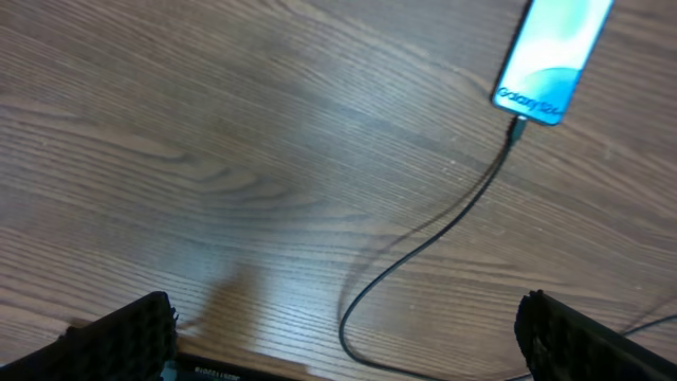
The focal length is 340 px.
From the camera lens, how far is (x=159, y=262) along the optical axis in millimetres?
334

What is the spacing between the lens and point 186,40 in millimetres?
292

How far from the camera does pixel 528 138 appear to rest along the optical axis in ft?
1.131

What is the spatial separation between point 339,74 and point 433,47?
0.297ft

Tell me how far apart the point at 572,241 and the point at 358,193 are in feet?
0.821

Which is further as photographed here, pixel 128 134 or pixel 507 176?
pixel 507 176

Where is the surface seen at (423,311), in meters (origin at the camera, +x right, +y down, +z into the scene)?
(0.093, 0.133, 0.379)

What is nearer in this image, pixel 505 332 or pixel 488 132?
pixel 488 132

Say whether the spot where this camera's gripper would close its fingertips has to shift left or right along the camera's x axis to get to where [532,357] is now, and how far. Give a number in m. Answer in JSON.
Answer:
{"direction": "right", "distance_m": 0.052}

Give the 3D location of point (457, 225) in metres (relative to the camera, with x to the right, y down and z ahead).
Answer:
(0.124, 0.036, 0.359)

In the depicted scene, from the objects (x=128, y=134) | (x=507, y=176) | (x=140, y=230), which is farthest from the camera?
(x=507, y=176)

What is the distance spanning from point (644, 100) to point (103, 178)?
0.535 metres

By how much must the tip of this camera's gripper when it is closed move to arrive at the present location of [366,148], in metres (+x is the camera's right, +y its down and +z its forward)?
(0.027, -0.074, 0.235)

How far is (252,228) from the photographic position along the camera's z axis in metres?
0.336

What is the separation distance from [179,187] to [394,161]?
20.5 cm

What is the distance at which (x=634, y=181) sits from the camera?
1.211ft

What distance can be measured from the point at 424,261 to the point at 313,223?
0.413 ft

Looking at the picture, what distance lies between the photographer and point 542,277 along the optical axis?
385 mm

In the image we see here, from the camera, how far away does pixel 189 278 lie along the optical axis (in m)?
0.341

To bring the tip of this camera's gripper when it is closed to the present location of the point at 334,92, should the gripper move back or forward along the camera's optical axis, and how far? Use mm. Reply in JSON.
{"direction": "forward", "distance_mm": 220}

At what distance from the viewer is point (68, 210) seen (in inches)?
12.32

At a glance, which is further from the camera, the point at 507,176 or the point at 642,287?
the point at 642,287

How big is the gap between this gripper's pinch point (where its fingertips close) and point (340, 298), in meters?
0.281

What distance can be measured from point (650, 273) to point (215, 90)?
51.8 cm

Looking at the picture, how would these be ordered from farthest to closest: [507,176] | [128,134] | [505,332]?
[505,332] > [507,176] > [128,134]

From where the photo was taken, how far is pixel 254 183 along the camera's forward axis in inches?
12.84

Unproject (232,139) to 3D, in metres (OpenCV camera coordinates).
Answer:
(-0.098, -0.048, 0.315)
